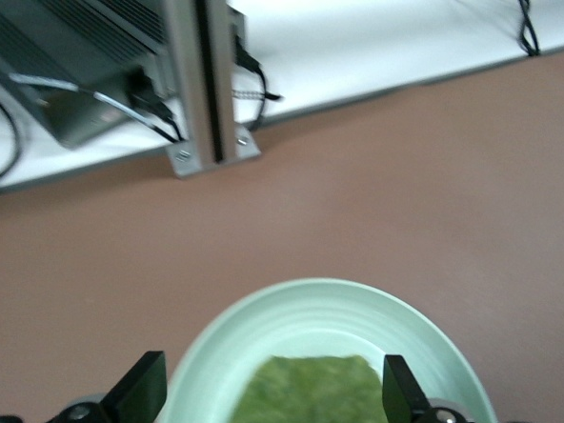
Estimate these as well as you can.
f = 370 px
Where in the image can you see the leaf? (x=309, y=409)
